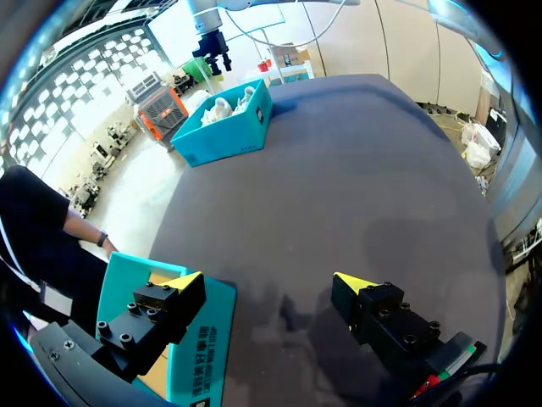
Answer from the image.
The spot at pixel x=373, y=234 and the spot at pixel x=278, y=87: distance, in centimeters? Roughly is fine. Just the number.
95

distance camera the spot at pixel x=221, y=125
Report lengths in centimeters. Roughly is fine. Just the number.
47

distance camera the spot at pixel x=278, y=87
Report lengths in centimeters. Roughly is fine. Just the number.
86

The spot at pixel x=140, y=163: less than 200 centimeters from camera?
no

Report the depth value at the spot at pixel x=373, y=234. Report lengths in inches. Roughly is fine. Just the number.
11

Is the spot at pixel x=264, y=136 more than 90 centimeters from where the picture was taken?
no

